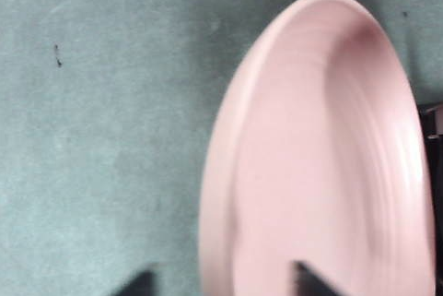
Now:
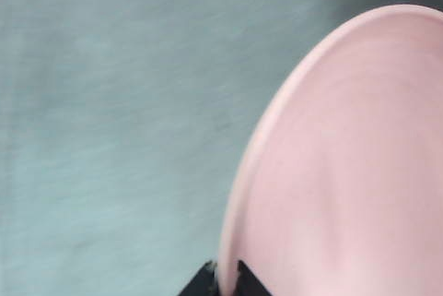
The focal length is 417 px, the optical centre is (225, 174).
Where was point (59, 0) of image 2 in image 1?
out of view
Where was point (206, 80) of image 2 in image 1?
out of view
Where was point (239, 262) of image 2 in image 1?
on the gripper
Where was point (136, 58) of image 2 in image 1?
out of view
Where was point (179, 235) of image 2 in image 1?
out of view
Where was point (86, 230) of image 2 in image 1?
out of view
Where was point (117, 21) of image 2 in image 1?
out of view
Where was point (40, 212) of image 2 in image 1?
out of view
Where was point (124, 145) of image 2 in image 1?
out of view
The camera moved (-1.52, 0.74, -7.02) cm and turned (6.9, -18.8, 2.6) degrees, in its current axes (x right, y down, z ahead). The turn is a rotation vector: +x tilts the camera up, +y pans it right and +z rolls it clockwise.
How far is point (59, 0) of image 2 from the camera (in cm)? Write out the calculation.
Match in image 1: out of view, so can't triangulate
Depth by eye ~ 50.5 cm
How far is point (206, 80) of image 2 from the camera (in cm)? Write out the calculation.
Match in image 1: out of view, so can't triangulate
Depth by eye ~ 40.7 cm
